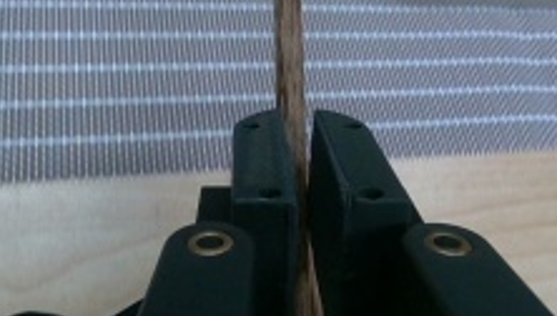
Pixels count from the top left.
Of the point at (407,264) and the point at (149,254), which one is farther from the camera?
the point at (149,254)

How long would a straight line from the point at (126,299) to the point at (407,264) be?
9.4 centimetres

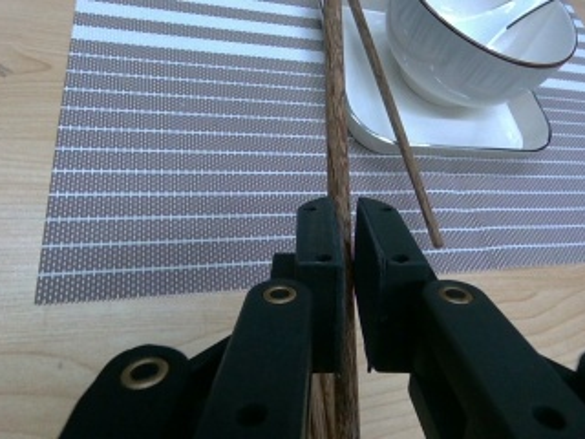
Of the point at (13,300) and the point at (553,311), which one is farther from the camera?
the point at (553,311)

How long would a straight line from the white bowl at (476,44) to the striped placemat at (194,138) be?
15.4 centimetres

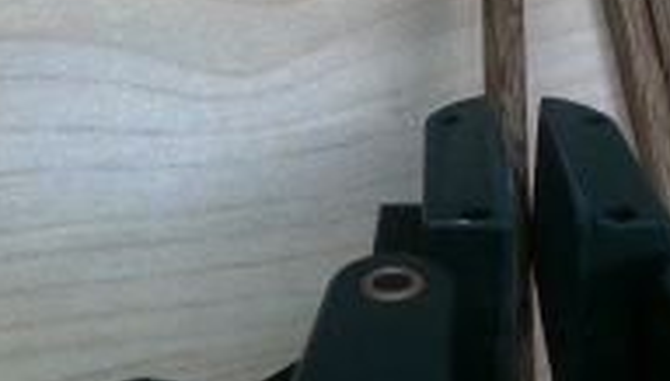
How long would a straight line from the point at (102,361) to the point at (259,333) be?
2.4 centimetres

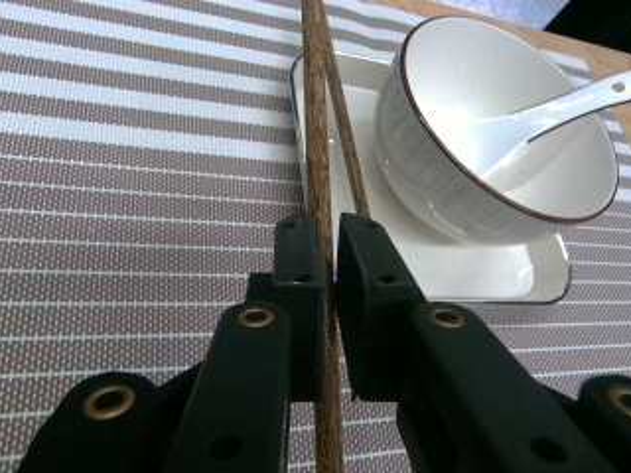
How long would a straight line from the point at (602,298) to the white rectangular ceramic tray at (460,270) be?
10.4 centimetres

